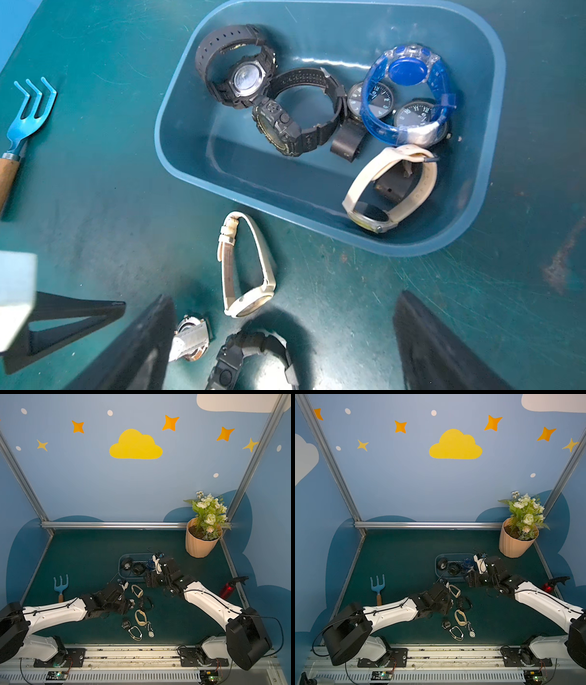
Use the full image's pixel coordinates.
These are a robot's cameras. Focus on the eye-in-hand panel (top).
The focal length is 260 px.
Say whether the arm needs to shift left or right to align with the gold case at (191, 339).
Left.

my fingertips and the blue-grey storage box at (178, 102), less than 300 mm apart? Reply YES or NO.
YES.

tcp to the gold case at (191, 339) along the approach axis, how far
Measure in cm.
Approximately 6.6 cm.

